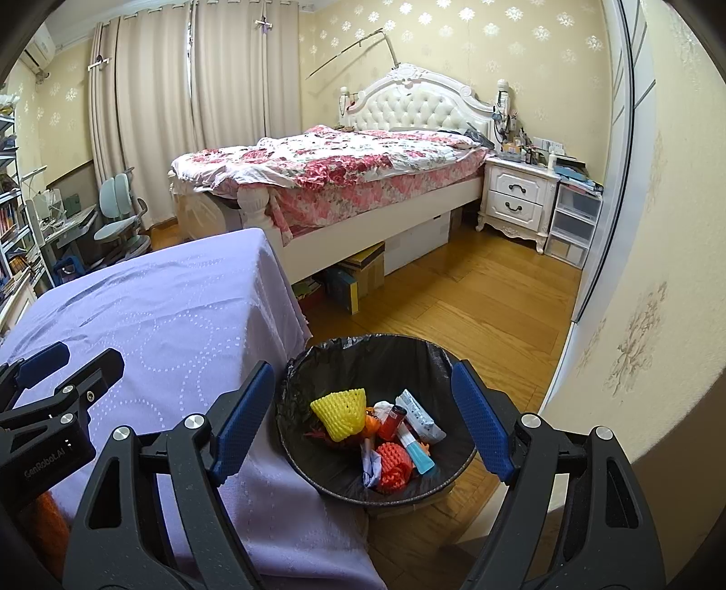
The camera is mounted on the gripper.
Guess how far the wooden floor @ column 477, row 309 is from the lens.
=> 119.7 cm
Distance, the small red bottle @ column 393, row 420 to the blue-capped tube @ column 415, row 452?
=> 5.7 cm
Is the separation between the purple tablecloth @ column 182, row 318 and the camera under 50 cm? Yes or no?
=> yes
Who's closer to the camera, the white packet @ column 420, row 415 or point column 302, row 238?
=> the white packet @ column 420, row 415
